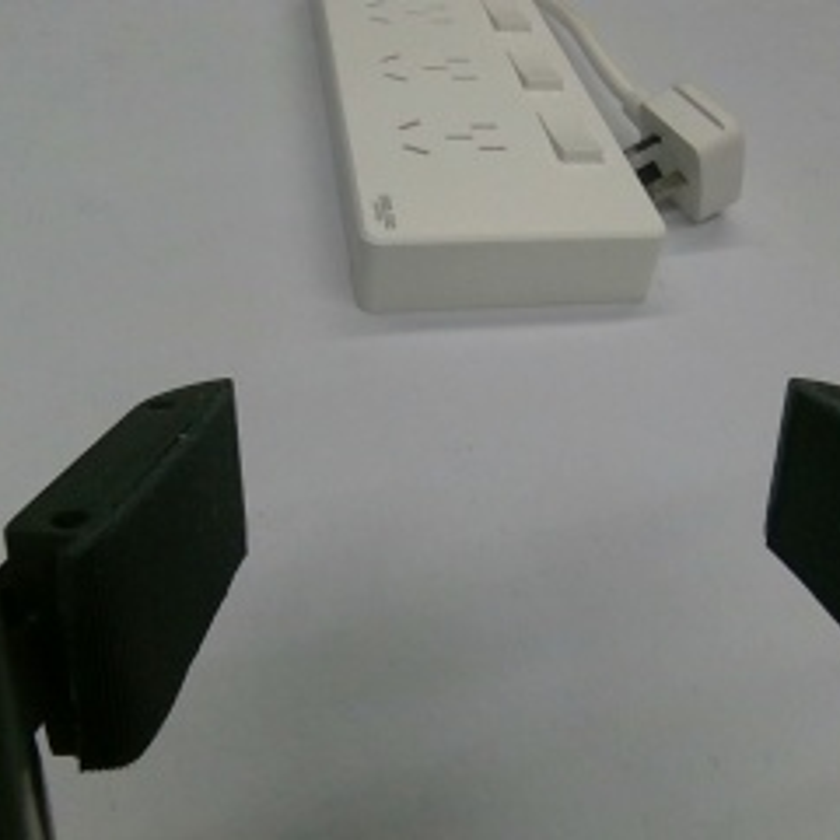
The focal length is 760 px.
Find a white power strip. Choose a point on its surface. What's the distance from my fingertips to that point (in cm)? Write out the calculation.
Where the fingertips would meet: pixel (527, 463), depth ≈ 11.2 cm
White power strip: pixel (502, 218), depth ≈ 20.6 cm
Forward = object depth − fingertip depth = 20.6 − 11.2 = 9.4 cm
Right of the fingertips ≈ 0.2 cm
Down from the fingertips ≈ -6.1 cm
Straight-line distance = √(forward² + right² + down²) = √(9.4² + 0.2² + (-6.1)²) = 11.2 cm
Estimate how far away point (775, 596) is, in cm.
16.8
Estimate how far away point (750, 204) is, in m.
0.27
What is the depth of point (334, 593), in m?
0.16
